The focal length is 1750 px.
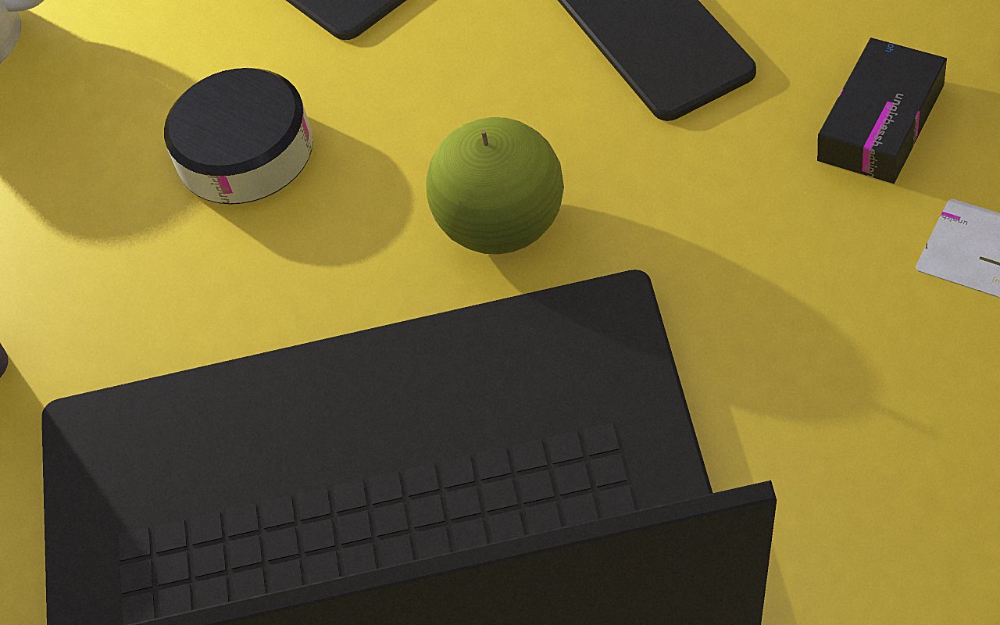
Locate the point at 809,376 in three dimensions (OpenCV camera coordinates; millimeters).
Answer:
(163, 34, 925)

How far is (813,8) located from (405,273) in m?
0.307

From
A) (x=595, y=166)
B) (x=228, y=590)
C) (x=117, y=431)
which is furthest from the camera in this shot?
(x=595, y=166)

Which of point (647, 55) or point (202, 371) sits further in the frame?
point (647, 55)

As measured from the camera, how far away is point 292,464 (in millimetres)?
922

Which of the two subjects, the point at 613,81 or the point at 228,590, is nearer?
the point at 228,590

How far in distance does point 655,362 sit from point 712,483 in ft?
0.241

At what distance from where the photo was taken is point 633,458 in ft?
2.941

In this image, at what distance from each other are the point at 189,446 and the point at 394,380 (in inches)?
4.51

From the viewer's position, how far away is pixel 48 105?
1117 mm

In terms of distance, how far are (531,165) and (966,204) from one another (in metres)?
0.245

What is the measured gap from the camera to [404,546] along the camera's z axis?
0.883m

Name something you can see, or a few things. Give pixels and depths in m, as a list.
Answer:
- can [238,135]: 1.032 m

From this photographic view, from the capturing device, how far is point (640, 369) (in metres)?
0.927

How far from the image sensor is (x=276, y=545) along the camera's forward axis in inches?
35.17

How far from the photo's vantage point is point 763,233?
3.226 feet

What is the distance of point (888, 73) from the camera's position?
3.305ft

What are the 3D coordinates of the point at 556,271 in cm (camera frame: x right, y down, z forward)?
(3.2, -2.3, 98.7)
